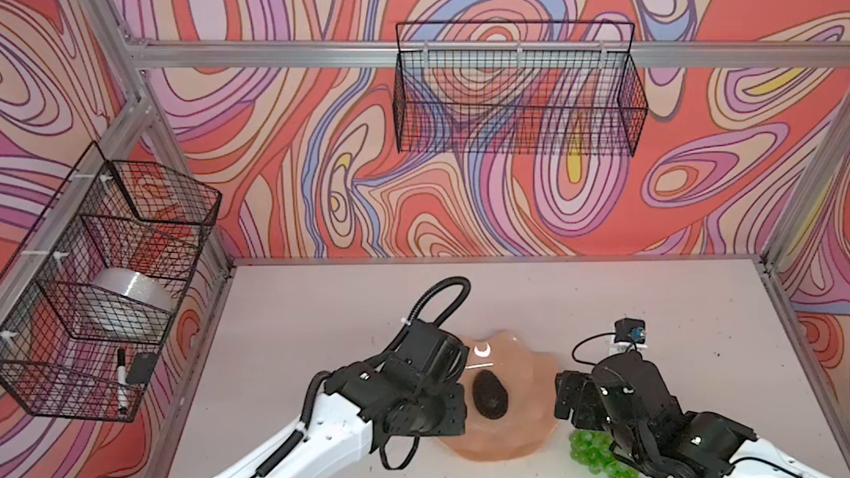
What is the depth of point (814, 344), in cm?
114.9
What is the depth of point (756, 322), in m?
1.15
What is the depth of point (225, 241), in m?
1.23
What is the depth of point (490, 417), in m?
0.98
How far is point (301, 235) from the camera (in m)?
1.22
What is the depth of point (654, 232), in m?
1.24
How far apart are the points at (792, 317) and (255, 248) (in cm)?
115.6
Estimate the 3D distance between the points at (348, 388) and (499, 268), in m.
0.75
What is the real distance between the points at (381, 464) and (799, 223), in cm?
101.4
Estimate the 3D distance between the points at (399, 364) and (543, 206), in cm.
66.2
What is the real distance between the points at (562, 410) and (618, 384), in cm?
16.1
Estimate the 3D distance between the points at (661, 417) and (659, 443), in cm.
2.7
